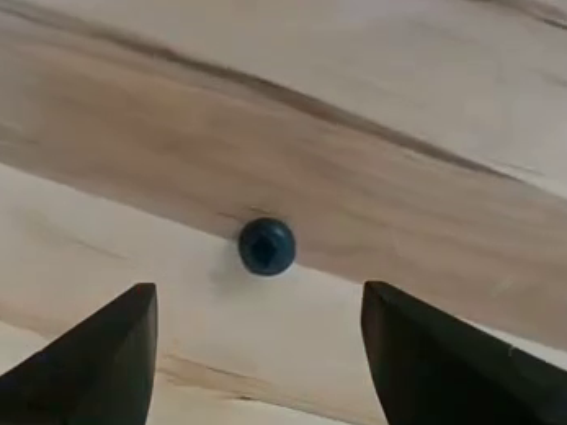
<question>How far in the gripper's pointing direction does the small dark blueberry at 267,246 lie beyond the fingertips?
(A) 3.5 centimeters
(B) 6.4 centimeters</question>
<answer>(A) 3.5 centimeters</answer>
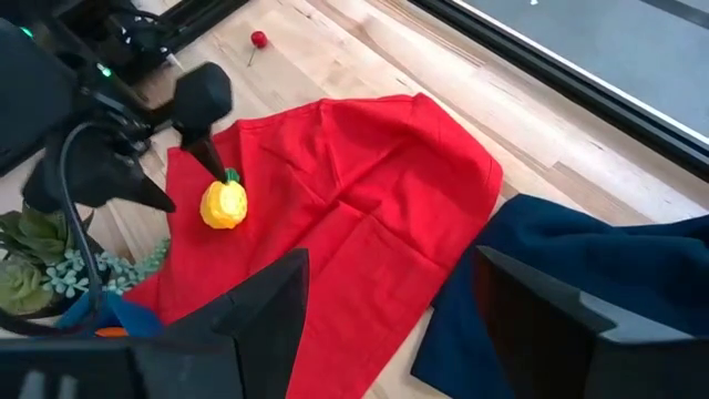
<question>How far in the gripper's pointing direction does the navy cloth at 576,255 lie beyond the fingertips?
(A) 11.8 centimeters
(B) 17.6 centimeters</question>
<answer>(B) 17.6 centimeters</answer>
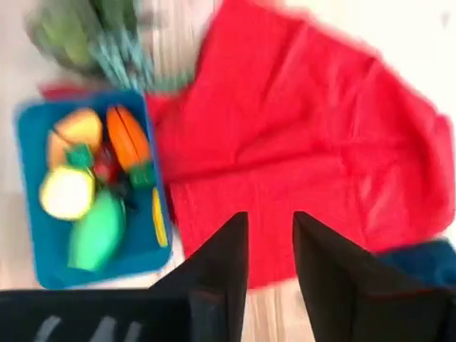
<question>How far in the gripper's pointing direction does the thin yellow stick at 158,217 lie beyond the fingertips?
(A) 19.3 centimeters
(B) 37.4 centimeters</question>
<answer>(A) 19.3 centimeters</answer>
